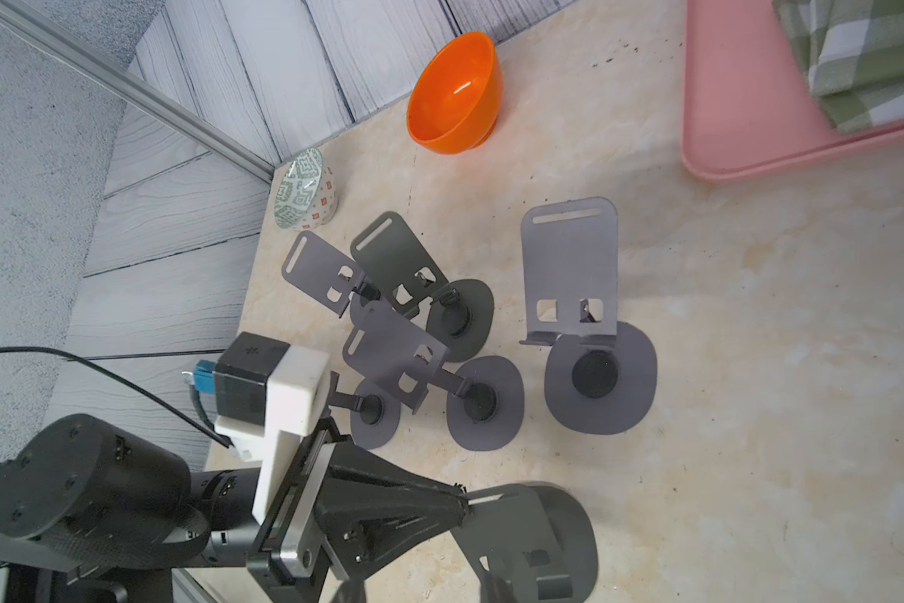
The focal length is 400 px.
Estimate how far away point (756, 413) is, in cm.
24.9
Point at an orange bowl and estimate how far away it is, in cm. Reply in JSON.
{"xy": [454, 104], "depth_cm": 44.7}
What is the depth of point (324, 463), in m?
0.226
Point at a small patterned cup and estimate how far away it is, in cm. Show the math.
Position in the image: (307, 194)
Edges: (305, 150), (305, 229)
Apparent span = 229 - 150 = 79 px
Physical span ≈ 11.9 cm
Depth = focal length · physical span / apparent span = 400 · 11.9 / 79 = 60.3 cm
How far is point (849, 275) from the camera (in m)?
0.235
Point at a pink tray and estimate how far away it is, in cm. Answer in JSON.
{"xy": [753, 124], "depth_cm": 27.9}
